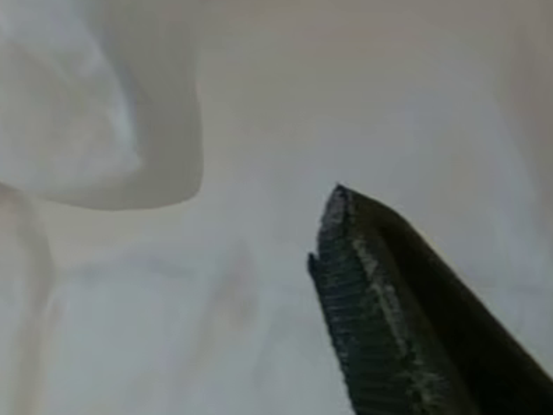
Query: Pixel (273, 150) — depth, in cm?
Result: 24.8 centimetres
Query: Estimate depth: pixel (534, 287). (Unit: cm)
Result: 21.0 centimetres
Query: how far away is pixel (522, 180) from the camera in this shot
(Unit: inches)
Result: 8.3 inches
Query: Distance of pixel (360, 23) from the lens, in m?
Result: 0.231 metres
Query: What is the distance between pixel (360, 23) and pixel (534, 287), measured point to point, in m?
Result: 0.073 metres
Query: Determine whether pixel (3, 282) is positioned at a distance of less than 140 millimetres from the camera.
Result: no
